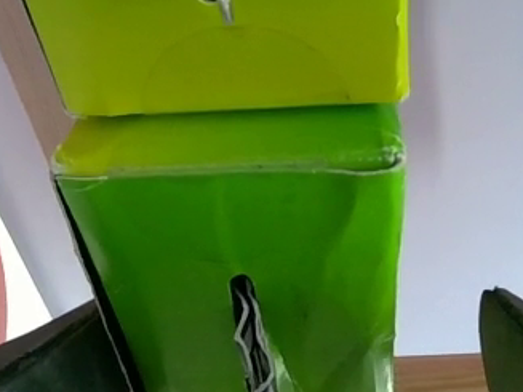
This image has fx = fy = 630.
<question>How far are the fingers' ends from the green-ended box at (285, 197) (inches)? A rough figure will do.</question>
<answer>2in.</answer>
